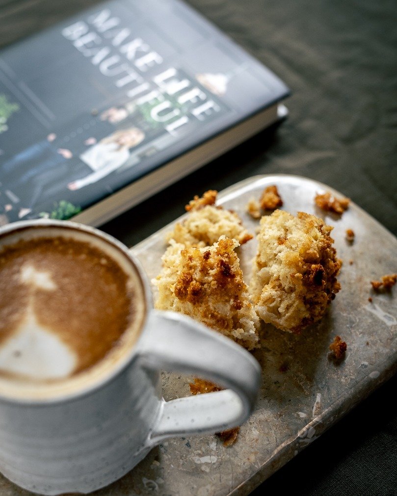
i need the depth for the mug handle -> I'd say 0.296 m.
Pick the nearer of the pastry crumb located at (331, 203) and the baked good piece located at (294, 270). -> The baked good piece.
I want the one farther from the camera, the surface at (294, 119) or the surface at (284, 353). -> The farther one is the surface at (294, 119).
